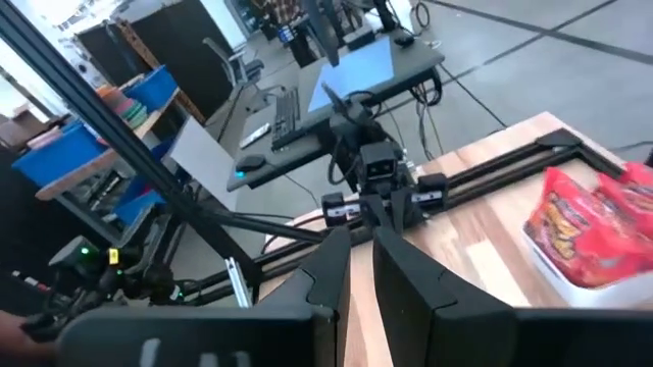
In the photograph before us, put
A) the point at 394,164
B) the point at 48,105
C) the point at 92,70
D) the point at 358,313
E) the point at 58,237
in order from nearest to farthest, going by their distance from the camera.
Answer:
the point at 394,164 < the point at 358,313 < the point at 58,237 < the point at 48,105 < the point at 92,70

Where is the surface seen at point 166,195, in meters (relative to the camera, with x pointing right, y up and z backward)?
(-0.298, -0.018, -0.599)

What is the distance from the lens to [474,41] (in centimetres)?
312.2

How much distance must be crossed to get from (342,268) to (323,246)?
15 millimetres

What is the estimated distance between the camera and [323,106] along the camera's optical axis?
3.628 ft

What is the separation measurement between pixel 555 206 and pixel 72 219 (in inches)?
104.07

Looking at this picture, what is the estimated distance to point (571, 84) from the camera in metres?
2.090

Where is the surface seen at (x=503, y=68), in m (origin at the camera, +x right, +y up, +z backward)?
(1.347, 0.910, -2.565)

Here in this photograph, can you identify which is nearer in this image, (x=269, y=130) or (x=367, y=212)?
(x=367, y=212)

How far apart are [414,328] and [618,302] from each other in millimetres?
491

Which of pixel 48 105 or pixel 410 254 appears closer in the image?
pixel 410 254

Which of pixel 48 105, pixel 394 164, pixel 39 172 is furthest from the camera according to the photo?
pixel 48 105

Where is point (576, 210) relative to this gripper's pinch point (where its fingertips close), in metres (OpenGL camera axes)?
(0.303, -0.014, -0.308)

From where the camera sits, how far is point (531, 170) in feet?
2.137

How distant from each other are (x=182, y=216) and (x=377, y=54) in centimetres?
91.8

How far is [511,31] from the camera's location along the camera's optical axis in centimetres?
297.7

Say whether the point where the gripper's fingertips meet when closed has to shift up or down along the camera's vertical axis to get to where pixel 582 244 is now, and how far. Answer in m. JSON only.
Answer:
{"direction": "down", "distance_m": 0.054}

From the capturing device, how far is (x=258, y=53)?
185.20 inches

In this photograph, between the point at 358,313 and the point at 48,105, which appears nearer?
the point at 358,313

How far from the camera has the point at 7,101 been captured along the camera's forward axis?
225.2 cm

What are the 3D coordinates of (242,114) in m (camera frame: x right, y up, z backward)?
(-1.034, 0.824, -3.862)

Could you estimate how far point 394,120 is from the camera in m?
2.628

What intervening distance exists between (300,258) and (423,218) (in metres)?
0.287

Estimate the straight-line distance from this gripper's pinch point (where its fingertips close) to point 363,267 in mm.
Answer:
589

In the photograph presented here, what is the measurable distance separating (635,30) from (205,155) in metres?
3.154

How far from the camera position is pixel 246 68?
4063mm

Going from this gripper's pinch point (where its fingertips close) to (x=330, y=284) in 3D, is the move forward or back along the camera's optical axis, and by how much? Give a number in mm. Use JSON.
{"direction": "back", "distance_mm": 42}
